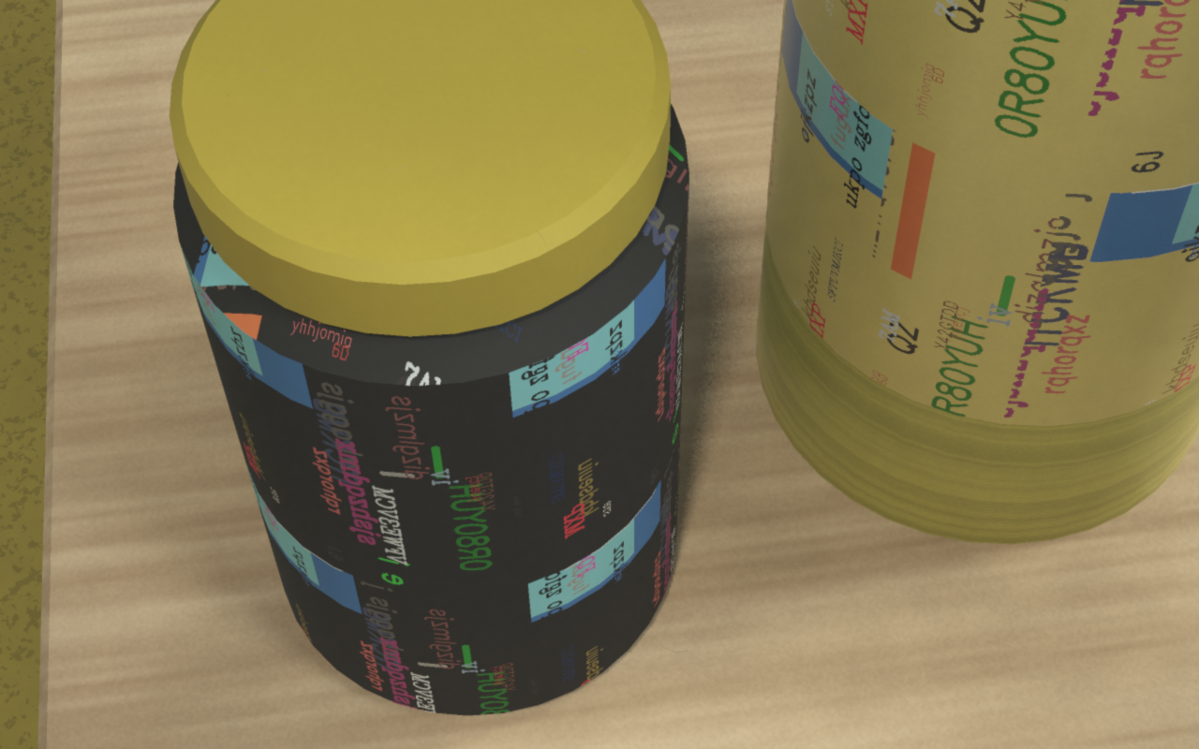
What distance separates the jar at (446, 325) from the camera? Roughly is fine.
0.25 meters.
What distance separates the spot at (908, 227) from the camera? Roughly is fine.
0.31 meters.
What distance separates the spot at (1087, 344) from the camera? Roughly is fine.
0.32 meters.
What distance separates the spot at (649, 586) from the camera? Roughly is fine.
0.34 meters.
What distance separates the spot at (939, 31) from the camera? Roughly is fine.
0.27 meters.
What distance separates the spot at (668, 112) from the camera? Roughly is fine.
0.26 meters.
